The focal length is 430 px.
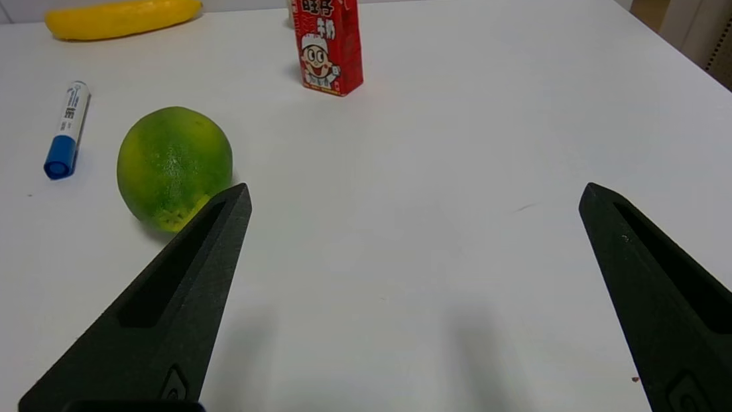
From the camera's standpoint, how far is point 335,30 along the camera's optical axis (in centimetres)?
35.5

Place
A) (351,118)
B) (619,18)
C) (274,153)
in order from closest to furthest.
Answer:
(274,153) → (351,118) → (619,18)

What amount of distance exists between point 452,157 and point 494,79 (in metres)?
0.13

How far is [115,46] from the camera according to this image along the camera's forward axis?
1.713 feet

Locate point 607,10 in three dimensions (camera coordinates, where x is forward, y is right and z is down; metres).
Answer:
(0.515, 0.292, -0.236)

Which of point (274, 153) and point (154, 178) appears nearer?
point (154, 178)

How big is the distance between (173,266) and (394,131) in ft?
0.89

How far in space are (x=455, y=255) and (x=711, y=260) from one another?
0.452 ft

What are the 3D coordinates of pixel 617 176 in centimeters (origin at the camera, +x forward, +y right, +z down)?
(28.4, 16.9, -2.0)

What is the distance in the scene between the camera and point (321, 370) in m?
0.20

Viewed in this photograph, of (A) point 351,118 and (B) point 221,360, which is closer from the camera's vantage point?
(B) point 221,360

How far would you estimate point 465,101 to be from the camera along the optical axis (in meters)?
0.37

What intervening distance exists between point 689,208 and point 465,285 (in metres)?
0.15

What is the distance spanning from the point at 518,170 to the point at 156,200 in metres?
0.23

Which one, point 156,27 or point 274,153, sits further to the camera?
point 156,27

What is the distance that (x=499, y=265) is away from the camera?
23.4 cm

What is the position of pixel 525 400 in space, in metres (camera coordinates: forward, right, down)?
(0.179, 0.068, 0.083)

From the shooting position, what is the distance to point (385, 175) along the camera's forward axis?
0.30 meters

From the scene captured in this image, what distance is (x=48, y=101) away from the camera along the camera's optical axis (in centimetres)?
42.6

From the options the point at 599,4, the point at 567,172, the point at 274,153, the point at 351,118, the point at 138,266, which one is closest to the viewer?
the point at 138,266

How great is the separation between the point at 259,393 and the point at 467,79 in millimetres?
325

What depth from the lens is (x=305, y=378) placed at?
19.4 centimetres

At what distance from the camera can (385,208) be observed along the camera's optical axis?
27.6cm
